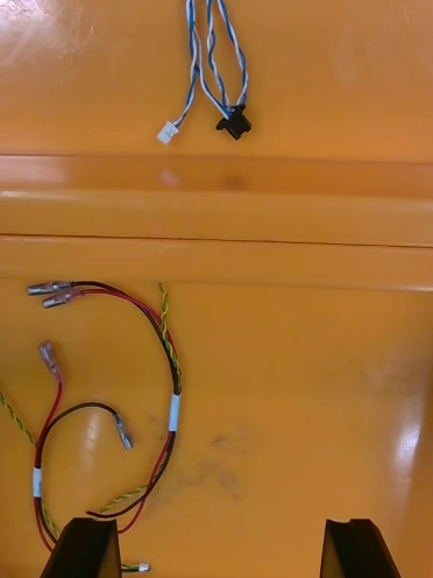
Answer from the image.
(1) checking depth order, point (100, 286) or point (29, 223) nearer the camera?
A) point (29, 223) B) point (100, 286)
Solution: A
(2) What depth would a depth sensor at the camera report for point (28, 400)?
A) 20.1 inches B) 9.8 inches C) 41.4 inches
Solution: B
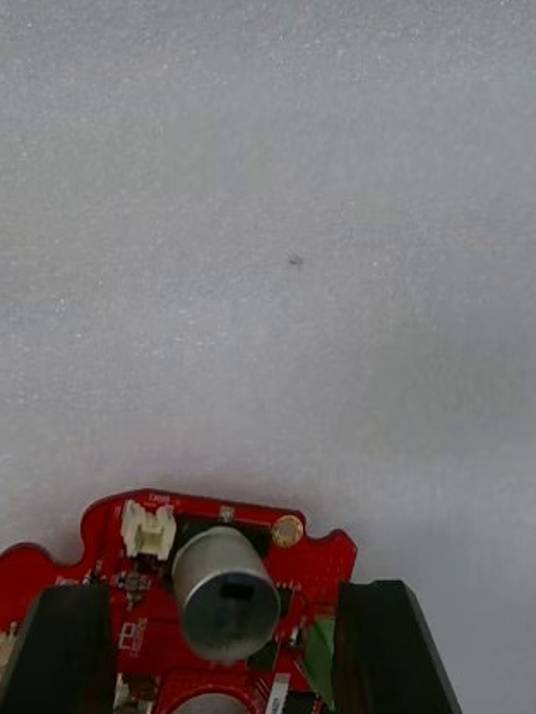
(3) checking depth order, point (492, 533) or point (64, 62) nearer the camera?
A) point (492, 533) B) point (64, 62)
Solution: B
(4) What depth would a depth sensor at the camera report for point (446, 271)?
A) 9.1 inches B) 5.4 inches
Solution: B
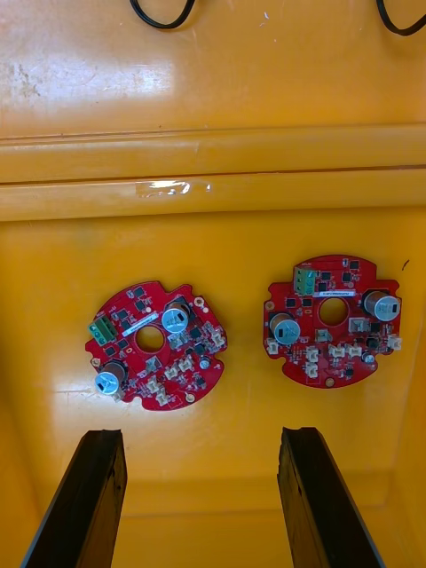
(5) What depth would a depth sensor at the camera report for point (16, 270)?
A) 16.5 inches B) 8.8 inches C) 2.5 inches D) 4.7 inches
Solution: B
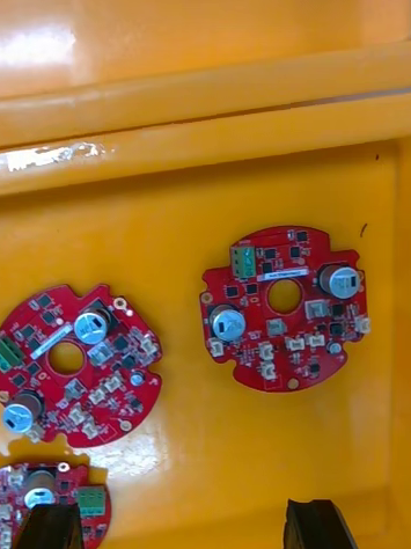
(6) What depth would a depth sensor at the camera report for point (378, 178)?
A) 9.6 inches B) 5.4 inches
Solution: A
